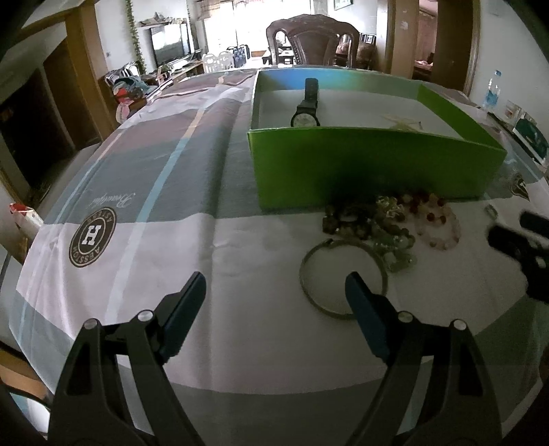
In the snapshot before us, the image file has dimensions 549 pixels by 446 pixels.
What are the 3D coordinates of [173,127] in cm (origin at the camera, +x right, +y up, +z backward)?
(-17.4, 15.3, -30.8)

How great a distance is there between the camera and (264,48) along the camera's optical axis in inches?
165.17

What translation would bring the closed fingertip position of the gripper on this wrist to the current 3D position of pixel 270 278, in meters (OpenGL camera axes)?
(-0.002, -0.006, -0.006)

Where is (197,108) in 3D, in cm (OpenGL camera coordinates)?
(-15.1, 21.0, -35.1)

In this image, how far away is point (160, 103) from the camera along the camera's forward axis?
1.404 ft

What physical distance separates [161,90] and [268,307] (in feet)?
11.421

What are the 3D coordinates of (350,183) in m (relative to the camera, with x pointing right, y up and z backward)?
(0.057, 0.025, -0.151)

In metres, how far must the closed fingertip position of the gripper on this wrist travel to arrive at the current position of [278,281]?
0.009

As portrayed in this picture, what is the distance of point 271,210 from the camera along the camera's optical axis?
0.573 ft

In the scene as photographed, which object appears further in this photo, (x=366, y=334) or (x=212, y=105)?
(x=212, y=105)

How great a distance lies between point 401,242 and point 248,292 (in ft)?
0.373

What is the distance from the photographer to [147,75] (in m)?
2.332

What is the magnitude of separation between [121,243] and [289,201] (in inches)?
6.35

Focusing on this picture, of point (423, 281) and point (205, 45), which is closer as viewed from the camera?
point (423, 281)

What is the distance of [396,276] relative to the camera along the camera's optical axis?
0.421ft

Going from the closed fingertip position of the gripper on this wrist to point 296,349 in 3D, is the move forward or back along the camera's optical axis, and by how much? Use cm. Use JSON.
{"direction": "back", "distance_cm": 2.5}

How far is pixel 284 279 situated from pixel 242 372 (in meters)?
0.067

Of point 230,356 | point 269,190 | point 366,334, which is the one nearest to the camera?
point 366,334

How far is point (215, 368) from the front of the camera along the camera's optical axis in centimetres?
9.8

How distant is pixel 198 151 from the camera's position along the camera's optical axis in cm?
24.2

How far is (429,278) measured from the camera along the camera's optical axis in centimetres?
12.3

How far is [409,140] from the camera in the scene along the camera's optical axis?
11.9cm

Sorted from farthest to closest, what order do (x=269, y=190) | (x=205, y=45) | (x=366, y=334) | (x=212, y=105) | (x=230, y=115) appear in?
(x=205, y=45), (x=212, y=105), (x=230, y=115), (x=269, y=190), (x=366, y=334)

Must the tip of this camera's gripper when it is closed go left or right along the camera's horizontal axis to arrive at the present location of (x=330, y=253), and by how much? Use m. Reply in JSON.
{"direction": "right", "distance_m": 0.040}

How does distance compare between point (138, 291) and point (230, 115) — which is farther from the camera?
point (230, 115)

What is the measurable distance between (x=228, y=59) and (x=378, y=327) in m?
4.965

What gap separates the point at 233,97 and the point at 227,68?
14.920 ft
